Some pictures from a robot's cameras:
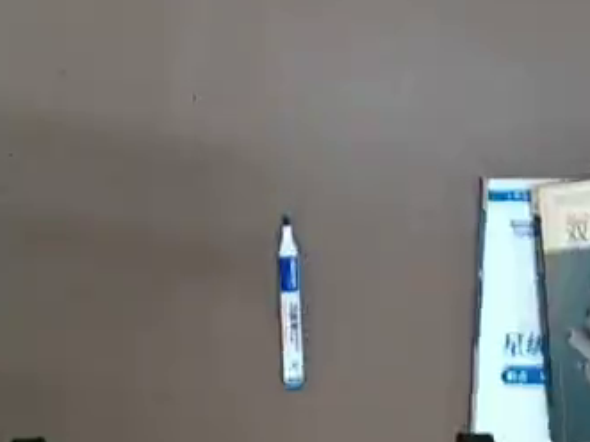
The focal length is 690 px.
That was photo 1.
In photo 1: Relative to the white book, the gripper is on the left.
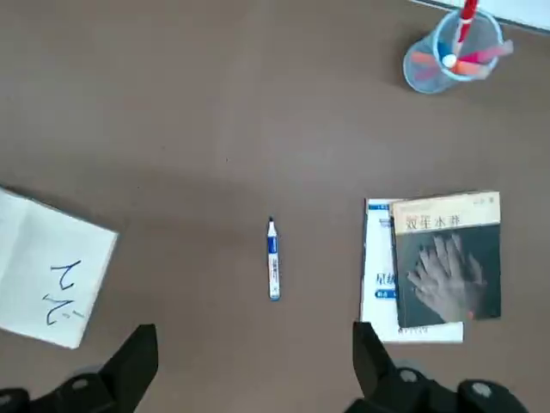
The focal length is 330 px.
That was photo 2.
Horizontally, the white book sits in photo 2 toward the right.
